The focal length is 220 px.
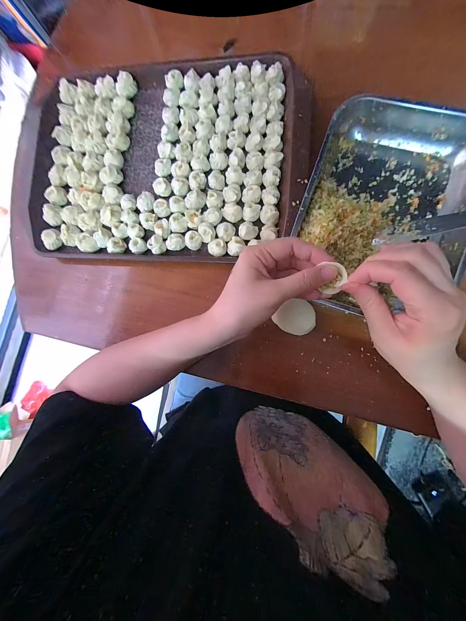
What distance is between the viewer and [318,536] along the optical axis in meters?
0.185

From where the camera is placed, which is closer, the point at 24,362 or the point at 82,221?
the point at 82,221

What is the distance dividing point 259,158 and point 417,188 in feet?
0.681

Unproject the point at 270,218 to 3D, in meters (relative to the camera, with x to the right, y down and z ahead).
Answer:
(0.050, -0.122, 0.290)

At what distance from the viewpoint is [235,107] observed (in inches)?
12.50

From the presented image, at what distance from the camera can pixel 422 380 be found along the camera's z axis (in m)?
0.207

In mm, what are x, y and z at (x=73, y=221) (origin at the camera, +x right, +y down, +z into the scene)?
(-242, -136, 331)

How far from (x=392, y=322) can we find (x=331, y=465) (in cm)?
17.9

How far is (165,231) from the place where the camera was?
310 mm

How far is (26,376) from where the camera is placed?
134.6 centimetres

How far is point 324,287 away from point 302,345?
0.102m

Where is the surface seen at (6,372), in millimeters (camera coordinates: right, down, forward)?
(-1320, 365, 1276)

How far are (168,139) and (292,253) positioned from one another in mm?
268

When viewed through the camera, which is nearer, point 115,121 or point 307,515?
point 307,515

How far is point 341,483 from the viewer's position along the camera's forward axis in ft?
0.759

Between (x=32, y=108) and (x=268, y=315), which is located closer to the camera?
(x=268, y=315)

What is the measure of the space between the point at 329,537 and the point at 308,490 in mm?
36

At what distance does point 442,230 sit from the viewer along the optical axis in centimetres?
24.6

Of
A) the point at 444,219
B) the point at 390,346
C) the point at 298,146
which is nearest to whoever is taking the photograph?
the point at 390,346

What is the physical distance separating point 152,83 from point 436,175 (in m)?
0.428

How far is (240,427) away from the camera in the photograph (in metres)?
0.272

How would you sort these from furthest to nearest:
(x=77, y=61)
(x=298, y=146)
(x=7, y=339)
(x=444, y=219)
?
(x=7, y=339) > (x=77, y=61) > (x=298, y=146) > (x=444, y=219)

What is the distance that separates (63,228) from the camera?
33.2 cm
